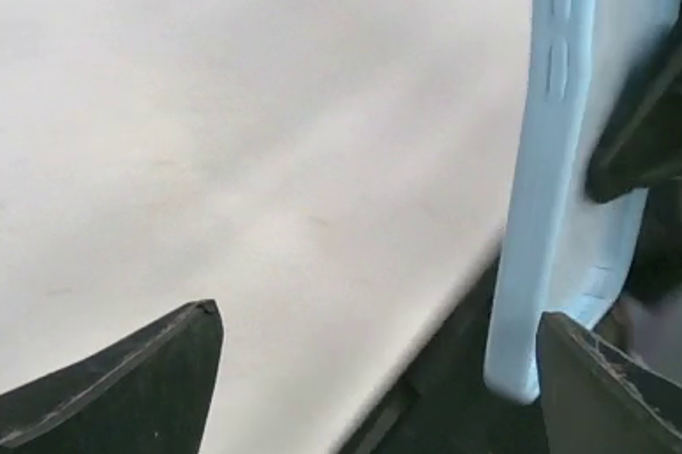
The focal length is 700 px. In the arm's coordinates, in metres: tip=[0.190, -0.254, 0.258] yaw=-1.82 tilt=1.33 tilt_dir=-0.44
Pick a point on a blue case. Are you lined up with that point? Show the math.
Blue case: at (561, 261)
Where the gripper would land if lowered vertically: (75, 425)
Gap right in the image: about 0.045 m
Gap up in the image: about 0.021 m
Image right, in the arm's axes = (cos(yaw), sin(yaw)) = (cos(-1.82), sin(-1.82)) = (-0.247, -0.969)
Image up, in the arm's axes = (-sin(yaw), cos(yaw)) = (0.969, -0.247)
Move = gap right * image right + gap up * image up = 0.045 * (-0.247, -0.969) + 0.021 * (0.969, -0.247) = (0.009, -0.049) m
New position = tip + move = (0.190, -0.254) + (0.009, -0.049) = (0.199, -0.303) m
Distance to move = sqrt(0.009^2 + (-0.049)^2) = 0.050 m
Lined up (within 0.02 m)? 0.050 >= 0.02, so no
